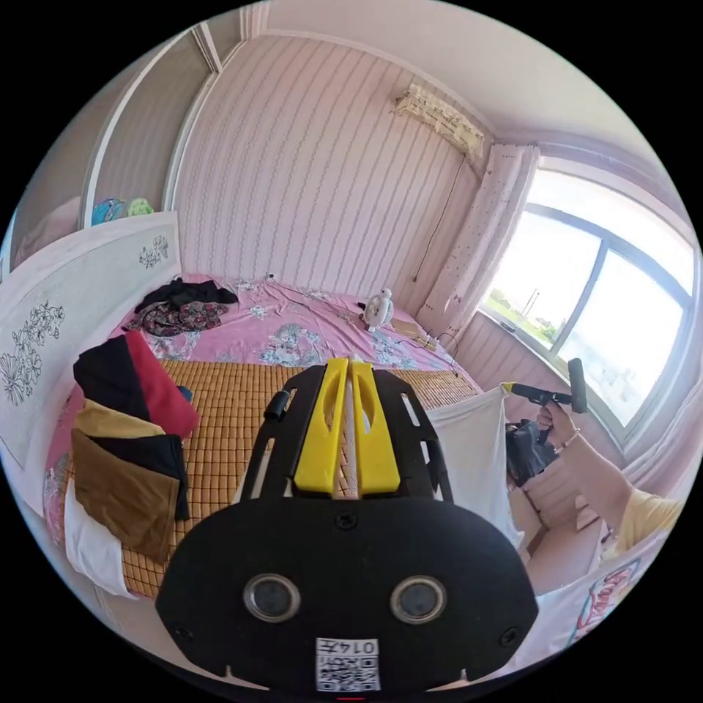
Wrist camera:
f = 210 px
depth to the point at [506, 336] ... 5.1 feet
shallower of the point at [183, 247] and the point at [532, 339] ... The point at [183, 247]
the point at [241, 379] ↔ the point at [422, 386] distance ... 2.9 feet
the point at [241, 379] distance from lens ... 2.4 feet
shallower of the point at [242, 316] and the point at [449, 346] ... The point at [242, 316]
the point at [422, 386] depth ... 3.6 feet
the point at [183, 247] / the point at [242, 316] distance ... 3.4 feet
